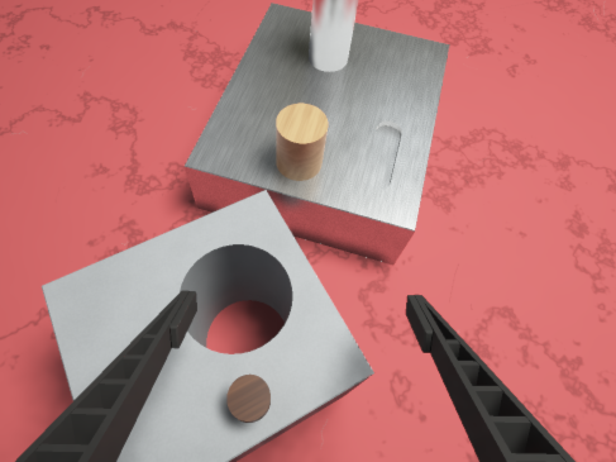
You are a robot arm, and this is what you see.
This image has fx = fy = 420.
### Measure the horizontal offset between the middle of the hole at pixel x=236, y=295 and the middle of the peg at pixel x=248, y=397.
About 39 millimeters.

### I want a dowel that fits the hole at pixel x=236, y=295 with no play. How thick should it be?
About 45 millimeters.

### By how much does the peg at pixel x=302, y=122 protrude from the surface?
About 33 millimeters.

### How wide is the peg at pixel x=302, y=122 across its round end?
About 26 millimeters.

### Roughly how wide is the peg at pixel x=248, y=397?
About 15 millimeters.

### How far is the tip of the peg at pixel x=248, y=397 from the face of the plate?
About 9 millimeters.

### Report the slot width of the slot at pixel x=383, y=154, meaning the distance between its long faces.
About 15 millimeters.

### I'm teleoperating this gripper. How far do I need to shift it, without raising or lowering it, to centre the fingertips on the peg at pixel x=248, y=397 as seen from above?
About 32 millimeters.

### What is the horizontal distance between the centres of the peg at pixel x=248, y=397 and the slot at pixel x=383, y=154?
About 151 millimeters.

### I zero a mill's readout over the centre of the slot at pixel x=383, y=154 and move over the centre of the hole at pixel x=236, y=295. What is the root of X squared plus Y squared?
About 122 millimeters.

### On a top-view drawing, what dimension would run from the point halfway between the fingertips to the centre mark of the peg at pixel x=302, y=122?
About 101 millimeters.

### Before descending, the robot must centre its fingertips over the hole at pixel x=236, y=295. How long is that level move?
About 27 millimeters.

